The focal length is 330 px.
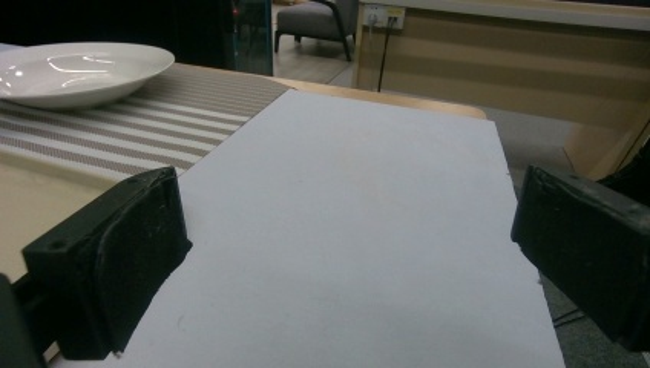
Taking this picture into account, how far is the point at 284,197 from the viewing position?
0.251 m

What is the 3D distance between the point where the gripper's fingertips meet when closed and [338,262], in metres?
0.096

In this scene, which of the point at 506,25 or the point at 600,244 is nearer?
the point at 600,244

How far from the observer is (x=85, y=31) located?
1209mm

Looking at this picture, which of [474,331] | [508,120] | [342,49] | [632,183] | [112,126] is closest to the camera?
[474,331]

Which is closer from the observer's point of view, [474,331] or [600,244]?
[600,244]

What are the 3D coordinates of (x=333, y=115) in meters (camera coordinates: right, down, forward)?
(0.011, -0.080, 0.383)

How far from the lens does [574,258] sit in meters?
0.074

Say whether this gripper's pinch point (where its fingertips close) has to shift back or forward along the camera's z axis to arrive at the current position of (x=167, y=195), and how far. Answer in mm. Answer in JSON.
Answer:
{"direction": "back", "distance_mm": 30}

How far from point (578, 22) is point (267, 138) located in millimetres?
1407

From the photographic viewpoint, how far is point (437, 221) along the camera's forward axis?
23.6 centimetres

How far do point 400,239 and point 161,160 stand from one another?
8.24 inches

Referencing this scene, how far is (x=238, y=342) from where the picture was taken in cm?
15.6

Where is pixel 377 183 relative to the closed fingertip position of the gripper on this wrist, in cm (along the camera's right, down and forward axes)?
(3.5, -1.0, 16.0)

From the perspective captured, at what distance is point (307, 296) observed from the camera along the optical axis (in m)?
0.179

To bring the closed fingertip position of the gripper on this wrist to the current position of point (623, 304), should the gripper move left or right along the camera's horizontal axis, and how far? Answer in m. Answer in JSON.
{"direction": "right", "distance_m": 0.050}

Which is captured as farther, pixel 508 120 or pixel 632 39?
pixel 508 120

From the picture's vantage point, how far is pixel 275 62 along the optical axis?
3.219m

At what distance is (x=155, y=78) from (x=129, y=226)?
464mm

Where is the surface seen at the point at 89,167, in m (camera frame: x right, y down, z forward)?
(-0.191, -0.014, 0.269)

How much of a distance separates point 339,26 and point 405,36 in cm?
199.8

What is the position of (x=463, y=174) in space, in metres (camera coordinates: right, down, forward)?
(0.123, -0.010, 0.292)

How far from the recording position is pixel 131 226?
0.069 meters

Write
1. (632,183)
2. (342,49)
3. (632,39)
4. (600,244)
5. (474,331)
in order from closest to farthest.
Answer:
(600,244)
(474,331)
(632,183)
(632,39)
(342,49)

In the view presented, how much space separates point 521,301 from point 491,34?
1423mm

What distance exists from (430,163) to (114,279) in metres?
0.279

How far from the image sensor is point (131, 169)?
0.271 metres
